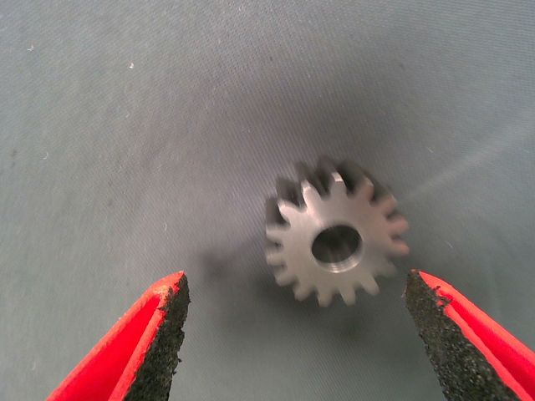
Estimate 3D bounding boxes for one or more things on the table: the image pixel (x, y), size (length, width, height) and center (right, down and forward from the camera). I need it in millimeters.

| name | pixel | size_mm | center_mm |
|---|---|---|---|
| metal gear | [311, 203] | [44, 43, 17] | [21, 11, 109] |

